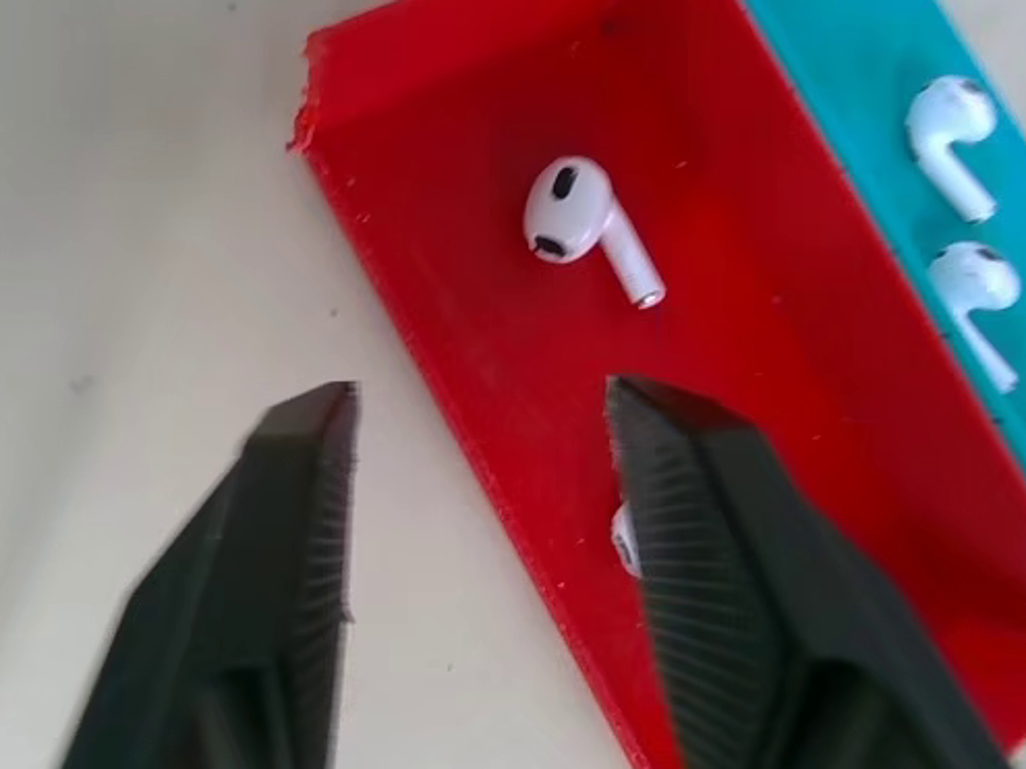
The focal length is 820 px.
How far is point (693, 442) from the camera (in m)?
0.08
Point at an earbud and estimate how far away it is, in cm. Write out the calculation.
Location: (573, 214)
Endpoints: (549, 261), (628, 220)
Size in the image = √((628 - 549)² + (261 - 220)²) = 89 px
Actual size ≈ 2.2 cm
Distance = focal length · actual size / size in the image = 820 · 2.2 / 89 = 20.3 cm
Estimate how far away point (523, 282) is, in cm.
20.0
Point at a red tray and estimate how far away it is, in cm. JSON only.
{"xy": [606, 44], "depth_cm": 21.9}
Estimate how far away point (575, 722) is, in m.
0.18
